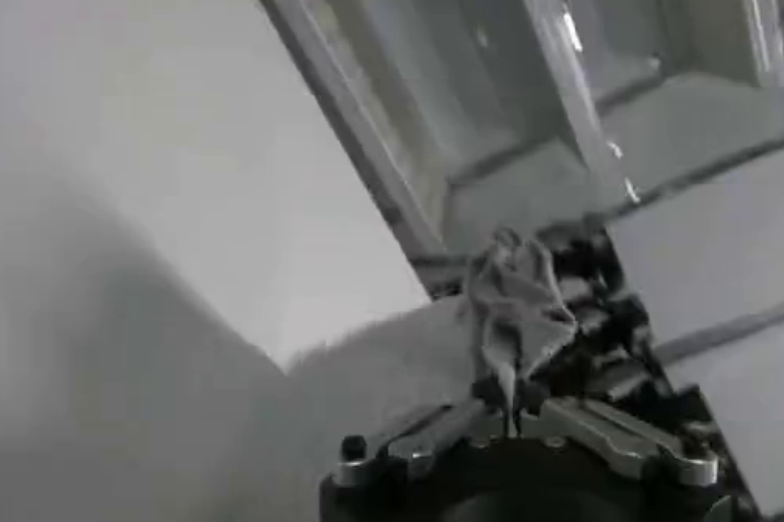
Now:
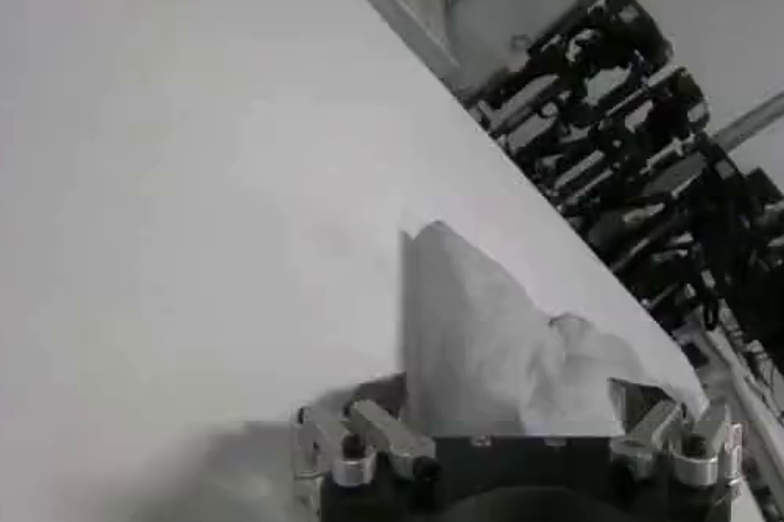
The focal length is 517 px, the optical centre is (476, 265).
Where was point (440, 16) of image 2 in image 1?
[441, 198]
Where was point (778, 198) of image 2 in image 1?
[708, 419]
